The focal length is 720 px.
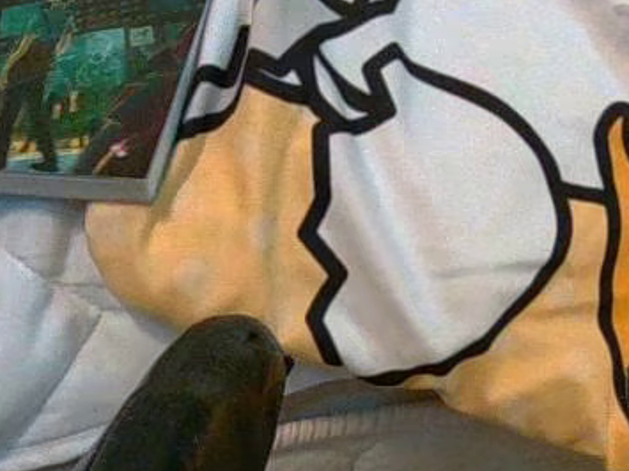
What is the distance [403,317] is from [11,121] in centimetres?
14.3

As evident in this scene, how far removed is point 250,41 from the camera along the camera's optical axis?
25.9 cm

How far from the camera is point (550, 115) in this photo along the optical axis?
25.0 centimetres

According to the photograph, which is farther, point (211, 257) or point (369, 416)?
point (369, 416)

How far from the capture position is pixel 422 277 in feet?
0.768

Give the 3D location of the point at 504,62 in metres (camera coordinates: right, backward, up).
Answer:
(0.069, -0.258, 0.062)

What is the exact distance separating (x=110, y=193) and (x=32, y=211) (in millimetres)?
32

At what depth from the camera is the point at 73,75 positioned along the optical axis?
0.841ft

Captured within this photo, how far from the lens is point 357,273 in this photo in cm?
23.6

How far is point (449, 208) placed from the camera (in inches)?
9.43

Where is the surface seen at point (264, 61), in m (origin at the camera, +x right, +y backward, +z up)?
(-0.016, -0.256, 0.060)

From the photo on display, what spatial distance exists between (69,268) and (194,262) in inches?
1.77

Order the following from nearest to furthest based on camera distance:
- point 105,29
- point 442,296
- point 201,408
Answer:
1. point 201,408
2. point 442,296
3. point 105,29

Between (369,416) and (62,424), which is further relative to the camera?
(369,416)

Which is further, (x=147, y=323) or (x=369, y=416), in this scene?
(x=369, y=416)

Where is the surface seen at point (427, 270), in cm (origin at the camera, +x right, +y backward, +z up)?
(3.8, -23.5, -1.2)

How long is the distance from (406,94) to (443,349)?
90mm

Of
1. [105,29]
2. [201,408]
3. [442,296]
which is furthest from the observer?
[105,29]

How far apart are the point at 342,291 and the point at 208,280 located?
0.044m

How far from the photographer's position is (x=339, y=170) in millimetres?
245

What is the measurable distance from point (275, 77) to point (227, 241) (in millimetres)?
60

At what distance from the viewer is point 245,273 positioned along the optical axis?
23.8cm

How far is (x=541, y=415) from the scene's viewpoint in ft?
0.787
